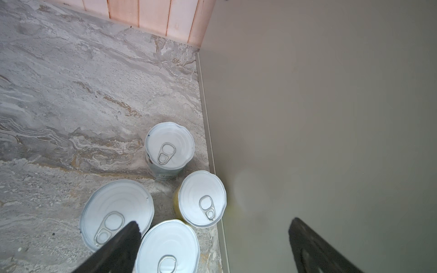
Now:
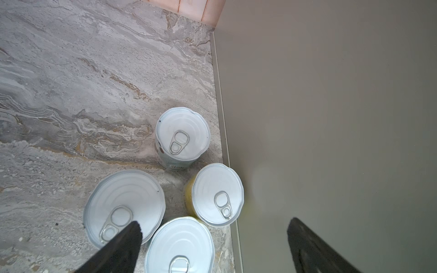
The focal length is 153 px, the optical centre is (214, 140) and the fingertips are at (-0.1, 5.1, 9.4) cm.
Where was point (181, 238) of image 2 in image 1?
[169, 239]
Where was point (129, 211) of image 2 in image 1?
[121, 216]
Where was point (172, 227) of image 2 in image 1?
[161, 229]
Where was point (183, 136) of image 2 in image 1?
[170, 148]
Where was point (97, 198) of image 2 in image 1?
[91, 206]
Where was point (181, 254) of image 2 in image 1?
[169, 253]
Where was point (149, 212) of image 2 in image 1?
[139, 217]
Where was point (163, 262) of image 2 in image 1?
[153, 262]
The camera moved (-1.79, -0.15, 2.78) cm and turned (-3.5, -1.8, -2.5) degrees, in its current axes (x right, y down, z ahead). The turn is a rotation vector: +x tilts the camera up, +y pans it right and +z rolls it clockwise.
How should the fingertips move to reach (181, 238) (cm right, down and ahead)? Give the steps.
In image 1: (169, 239)
Lens distortion: small, but non-square pixels can throw off triangulation
Depth by eye ≈ 17.0 cm
Right of the camera ≈ -3.6 cm
Down from the camera ≈ 10.2 cm
Offset = (right, down, depth) − fingertips = (-3.6, 10.2, 17.0) − (-0.1, 5.1, 9.4) = (-3.5, 5.1, 7.6) cm
Is that point where the fingertips would close? no
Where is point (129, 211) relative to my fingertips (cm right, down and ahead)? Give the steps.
In image 1: (121, 216)
Lens distortion: small, but non-square pixels can throw off triangulation
Depth by eye ≈ 15.9 cm
Right of the camera ≈ -8.8 cm
Down from the camera ≈ 6.8 cm
Offset = (right, down, depth) − fingertips = (-8.8, 6.8, 15.9) − (-0.1, 5.1, 9.4) = (-8.7, 1.7, 6.5) cm
Is that point where the fingertips would close? no
